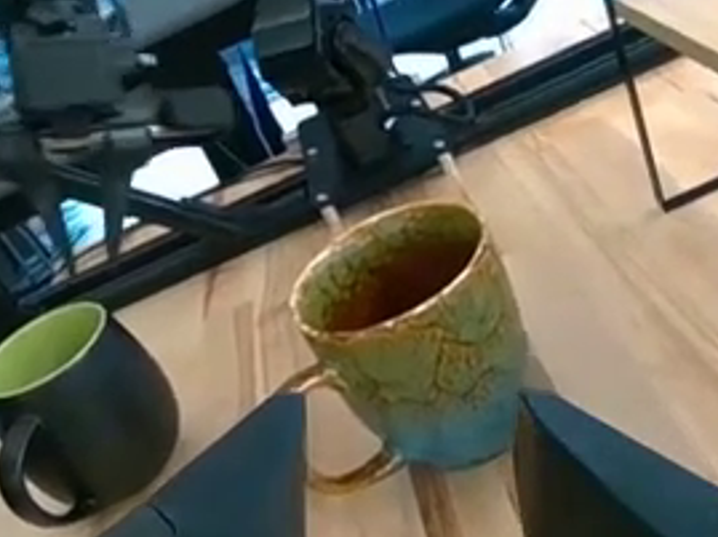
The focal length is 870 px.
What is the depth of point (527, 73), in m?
0.767
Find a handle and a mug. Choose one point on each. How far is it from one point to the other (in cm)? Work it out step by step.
Handle: at (342, 479), depth ≈ 45.6 cm
Mug: at (76, 388), depth ≈ 48.1 cm
Gap across the image ≈ 15.5 cm
Depth gap = 48.1 − 45.6 = 2.5 cm
Total distance = √(gap across the image² + depth gap²) = √(15.5² + 2.5²) = 15.7 cm
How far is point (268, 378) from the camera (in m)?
0.589
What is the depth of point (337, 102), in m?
0.717
